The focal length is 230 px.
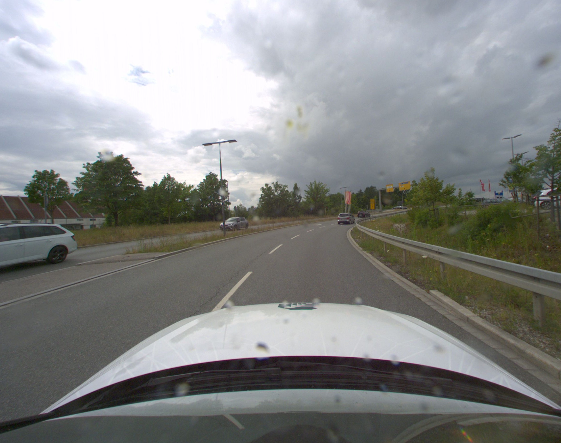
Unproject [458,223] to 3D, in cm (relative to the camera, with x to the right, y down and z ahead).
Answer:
(1367, 12, 1700)

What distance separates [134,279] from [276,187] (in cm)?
4714

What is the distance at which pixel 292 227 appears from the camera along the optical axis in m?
27.0

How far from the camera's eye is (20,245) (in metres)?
7.95

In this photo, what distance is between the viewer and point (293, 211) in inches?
2216

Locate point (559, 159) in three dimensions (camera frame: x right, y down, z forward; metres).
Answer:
(10.72, -2.34, 8.22)

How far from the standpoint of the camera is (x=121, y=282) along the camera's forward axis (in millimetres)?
5771

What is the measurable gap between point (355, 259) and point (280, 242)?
5585 millimetres

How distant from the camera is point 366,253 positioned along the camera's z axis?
355 inches

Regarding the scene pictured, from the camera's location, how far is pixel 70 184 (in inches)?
1322

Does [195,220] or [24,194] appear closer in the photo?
[24,194]

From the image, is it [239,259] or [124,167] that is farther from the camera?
[124,167]

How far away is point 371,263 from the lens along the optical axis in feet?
24.0

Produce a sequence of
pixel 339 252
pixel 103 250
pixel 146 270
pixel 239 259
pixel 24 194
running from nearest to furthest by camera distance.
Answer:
pixel 146 270 → pixel 239 259 → pixel 339 252 → pixel 103 250 → pixel 24 194

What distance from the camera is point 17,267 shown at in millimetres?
8494

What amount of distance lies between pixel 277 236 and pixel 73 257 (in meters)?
10.8

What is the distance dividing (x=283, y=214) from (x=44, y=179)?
38.0m

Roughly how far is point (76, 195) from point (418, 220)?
1725 inches

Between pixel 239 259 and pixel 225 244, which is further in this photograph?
pixel 225 244

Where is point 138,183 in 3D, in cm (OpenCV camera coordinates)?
(-2238, -605, 3837)

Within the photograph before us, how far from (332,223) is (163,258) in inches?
1081

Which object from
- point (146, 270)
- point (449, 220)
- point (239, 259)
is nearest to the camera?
point (146, 270)

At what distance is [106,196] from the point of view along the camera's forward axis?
33291 millimetres
